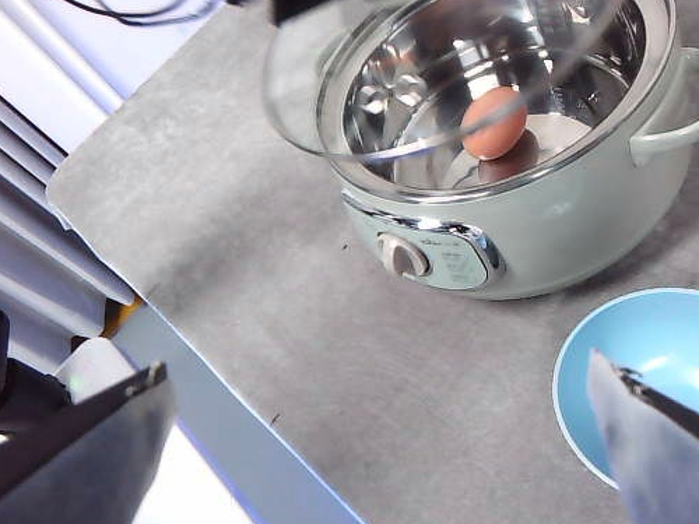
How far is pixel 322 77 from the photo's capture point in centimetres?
46.5

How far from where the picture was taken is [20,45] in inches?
53.53

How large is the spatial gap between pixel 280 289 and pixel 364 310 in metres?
0.091

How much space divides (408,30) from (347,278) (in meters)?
0.204

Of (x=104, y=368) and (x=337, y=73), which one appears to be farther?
(x=104, y=368)

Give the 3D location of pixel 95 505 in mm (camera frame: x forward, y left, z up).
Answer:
(104, 40, -39)

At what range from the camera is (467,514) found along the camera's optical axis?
388 millimetres

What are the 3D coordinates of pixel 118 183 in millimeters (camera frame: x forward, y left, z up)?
(769, 274, 93)

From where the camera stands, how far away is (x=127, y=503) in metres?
0.114

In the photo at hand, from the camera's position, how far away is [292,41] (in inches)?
30.31

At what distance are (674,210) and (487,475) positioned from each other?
0.738 feet

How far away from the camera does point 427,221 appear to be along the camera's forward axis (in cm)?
37.3

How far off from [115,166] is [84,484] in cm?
75.0

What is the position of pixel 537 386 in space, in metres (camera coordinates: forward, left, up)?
(0.411, -0.124, -0.082)

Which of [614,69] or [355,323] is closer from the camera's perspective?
[614,69]

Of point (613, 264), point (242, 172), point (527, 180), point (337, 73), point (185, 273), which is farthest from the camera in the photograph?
point (242, 172)

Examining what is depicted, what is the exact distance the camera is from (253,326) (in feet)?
1.809

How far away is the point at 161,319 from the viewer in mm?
618

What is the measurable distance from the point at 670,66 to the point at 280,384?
35.1 centimetres

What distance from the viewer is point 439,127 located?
49.5cm

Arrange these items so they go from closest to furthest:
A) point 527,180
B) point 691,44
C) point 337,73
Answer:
point 527,180 < point 337,73 < point 691,44

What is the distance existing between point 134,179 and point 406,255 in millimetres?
468

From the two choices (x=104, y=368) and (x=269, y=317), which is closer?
(x=269, y=317)
